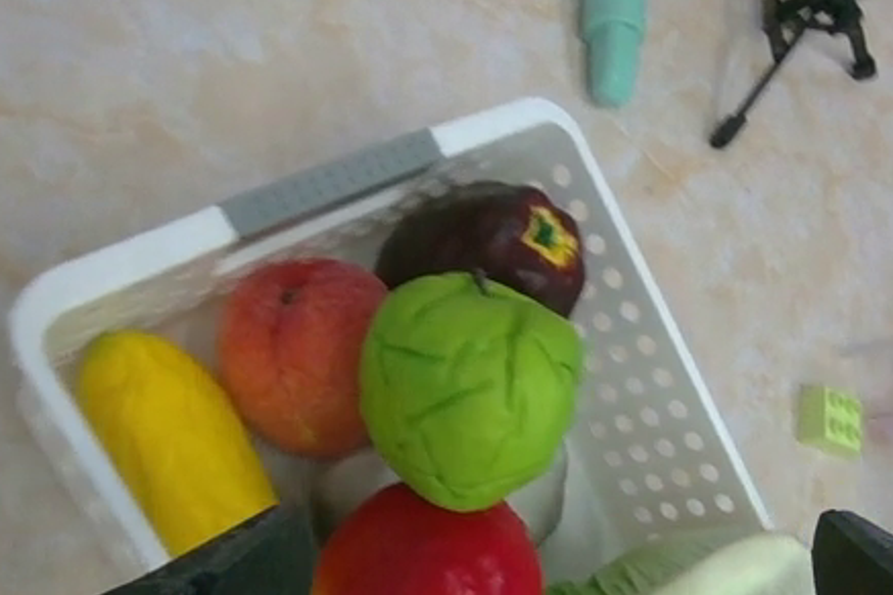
Prompt: Which direction, right or left, would you tug the white slotted basket at pixel (659, 479) to get it farther from the middle of the image?
Options: left | right
Response: right

Prompt: If this photo were cut into a left photo and a right photo, which one, right or left, would the food at pixel (303, 301) mostly be missing from?
Options: right | left
Response: right

Prompt: Say the food at pixel (303, 301) is blown leftward. Does it drift toward the middle or the edge of the image?
Options: the edge | the middle
Response: the edge

